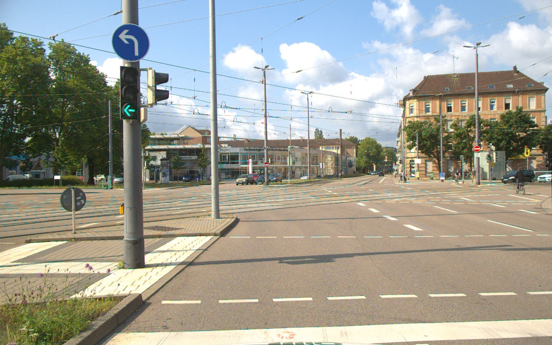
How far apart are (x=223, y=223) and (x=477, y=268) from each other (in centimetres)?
766

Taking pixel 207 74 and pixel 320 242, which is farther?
pixel 207 74

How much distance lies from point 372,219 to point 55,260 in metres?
10.7

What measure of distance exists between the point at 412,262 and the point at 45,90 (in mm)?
58413

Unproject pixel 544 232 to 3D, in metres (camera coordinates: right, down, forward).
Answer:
(7.43, 1.68, 13.09)

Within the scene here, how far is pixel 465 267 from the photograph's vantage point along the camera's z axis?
7.99 m

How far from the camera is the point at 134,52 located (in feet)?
25.7

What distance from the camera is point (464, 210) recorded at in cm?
2014

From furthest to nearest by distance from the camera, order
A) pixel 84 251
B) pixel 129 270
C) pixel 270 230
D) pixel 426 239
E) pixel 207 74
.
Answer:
1. pixel 207 74
2. pixel 270 230
3. pixel 426 239
4. pixel 84 251
5. pixel 129 270

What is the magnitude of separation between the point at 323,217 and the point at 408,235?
16.6ft

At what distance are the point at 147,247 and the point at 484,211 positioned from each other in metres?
15.3

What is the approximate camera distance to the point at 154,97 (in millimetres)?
7927

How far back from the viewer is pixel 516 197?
1088 inches

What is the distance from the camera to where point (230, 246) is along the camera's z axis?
1022cm

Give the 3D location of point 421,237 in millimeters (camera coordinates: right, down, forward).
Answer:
(3628, 1663, 11978)

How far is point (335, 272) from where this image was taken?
7464 mm

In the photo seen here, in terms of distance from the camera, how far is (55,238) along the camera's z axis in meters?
11.4

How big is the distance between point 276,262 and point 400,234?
5.39 metres

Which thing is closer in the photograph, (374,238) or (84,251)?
(84,251)

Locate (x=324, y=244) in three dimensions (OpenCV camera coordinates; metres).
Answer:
(1.00, 1.63, 10.60)

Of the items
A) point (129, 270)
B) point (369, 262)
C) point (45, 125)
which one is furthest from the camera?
point (45, 125)

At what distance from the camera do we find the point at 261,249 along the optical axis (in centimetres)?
985

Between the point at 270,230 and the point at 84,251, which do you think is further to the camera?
the point at 270,230
